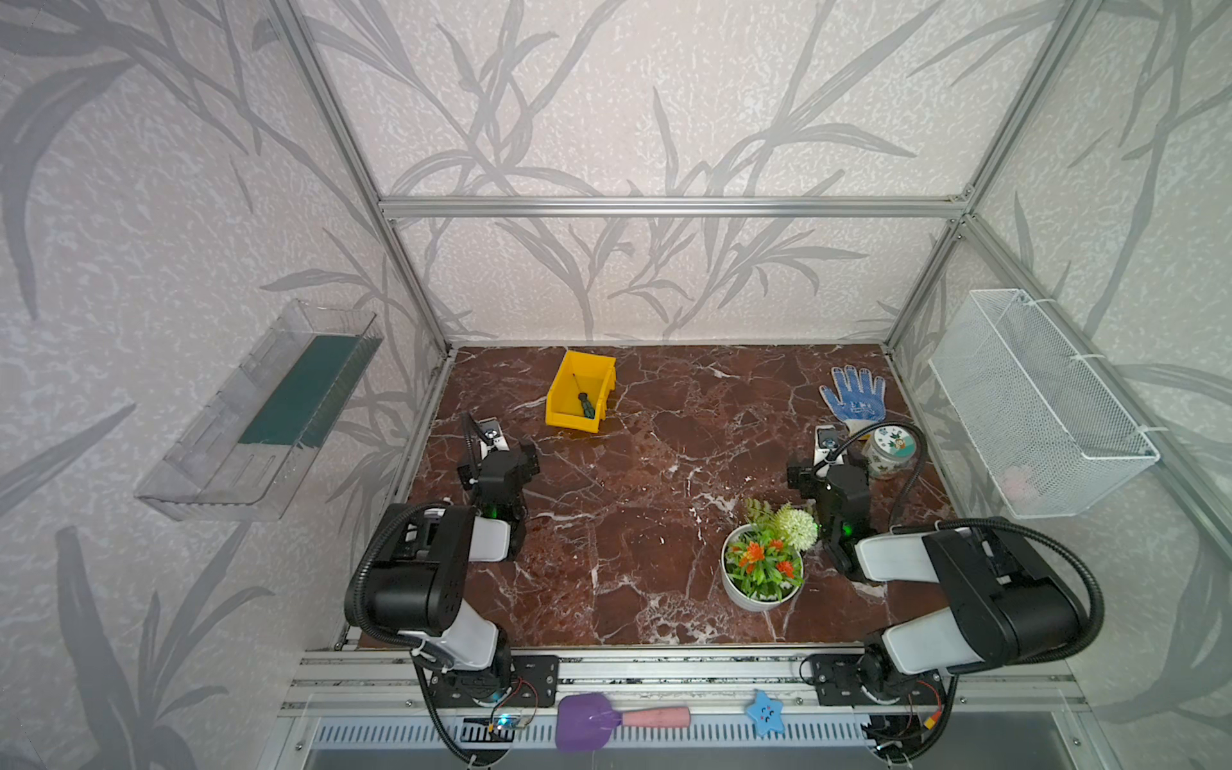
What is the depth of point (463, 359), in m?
1.215
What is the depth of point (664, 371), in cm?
118.3
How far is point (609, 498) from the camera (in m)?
0.961
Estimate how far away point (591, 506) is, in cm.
94.7
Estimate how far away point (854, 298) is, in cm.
118.1
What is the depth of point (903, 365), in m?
1.248
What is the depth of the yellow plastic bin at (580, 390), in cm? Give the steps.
Physical size ≈ 18.4 cm
Opposite edges: (573, 428), (588, 353)
Size in pixels = √((588 - 573)² + (428 - 353)²) = 76 px
Focal length ≈ 470 px
Distance from the camera = focal length · physical size / size in pixels = 470 · 18.4 / 76 = 113.8 cm
